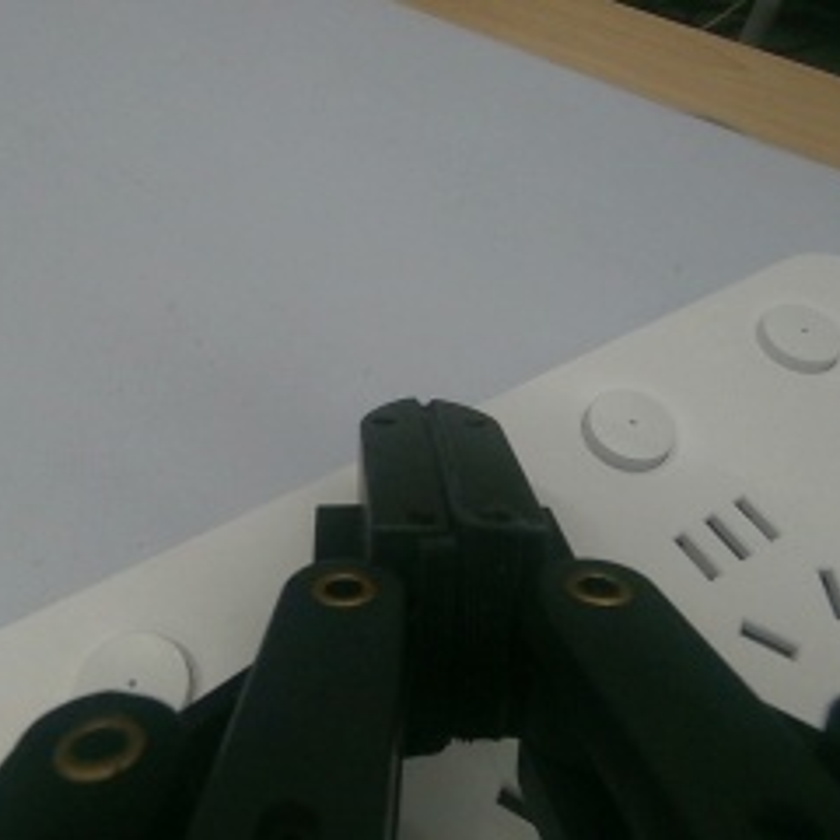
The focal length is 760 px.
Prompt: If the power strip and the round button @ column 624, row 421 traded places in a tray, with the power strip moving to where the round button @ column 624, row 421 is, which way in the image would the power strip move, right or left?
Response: Left

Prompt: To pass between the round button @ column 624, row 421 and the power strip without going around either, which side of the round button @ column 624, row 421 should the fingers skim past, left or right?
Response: Right

